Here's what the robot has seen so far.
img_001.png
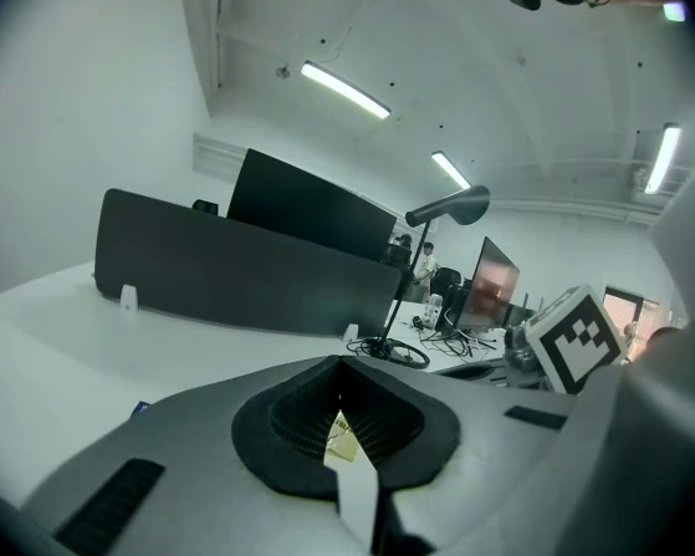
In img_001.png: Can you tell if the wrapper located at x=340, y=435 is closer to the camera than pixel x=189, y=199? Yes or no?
Yes.
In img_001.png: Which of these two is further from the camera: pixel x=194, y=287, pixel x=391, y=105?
I think pixel x=391, y=105.
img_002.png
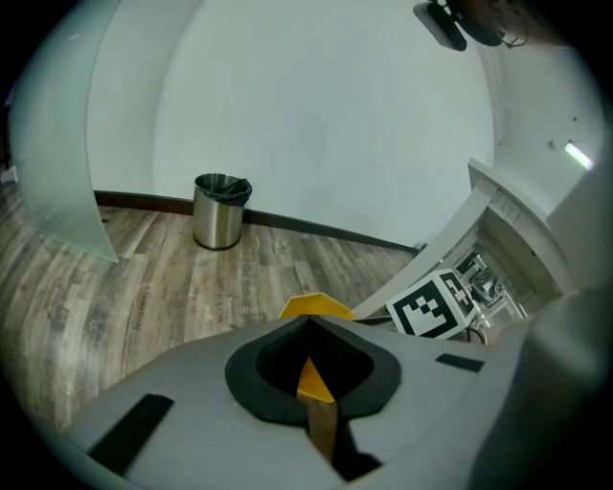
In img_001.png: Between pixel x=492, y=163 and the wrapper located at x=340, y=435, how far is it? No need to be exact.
14 feet
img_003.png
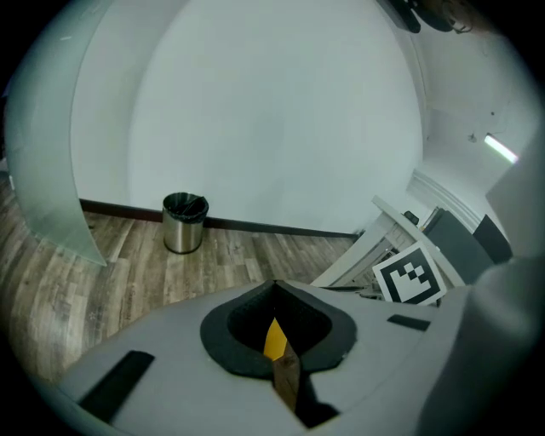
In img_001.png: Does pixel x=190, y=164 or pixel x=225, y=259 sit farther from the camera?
Probably pixel x=190, y=164.
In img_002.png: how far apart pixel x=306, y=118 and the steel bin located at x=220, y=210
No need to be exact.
Just about 2 feet.
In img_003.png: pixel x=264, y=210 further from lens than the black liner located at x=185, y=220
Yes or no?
Yes.
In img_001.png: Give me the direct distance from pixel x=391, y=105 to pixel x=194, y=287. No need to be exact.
Around 11 feet, point to point.
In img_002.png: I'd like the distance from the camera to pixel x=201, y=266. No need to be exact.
It's roughly 2 feet from the lens.
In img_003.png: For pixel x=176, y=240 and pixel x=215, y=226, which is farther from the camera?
It would be pixel x=215, y=226.
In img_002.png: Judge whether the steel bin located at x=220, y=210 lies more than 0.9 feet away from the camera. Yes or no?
Yes.
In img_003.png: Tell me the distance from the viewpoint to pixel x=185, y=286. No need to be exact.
2 feet or so.
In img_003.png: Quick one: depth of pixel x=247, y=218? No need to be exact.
Roughly 3 feet.
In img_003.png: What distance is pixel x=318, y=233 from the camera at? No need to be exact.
The depth is 5 feet.
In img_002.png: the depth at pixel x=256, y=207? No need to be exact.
3 feet or so.
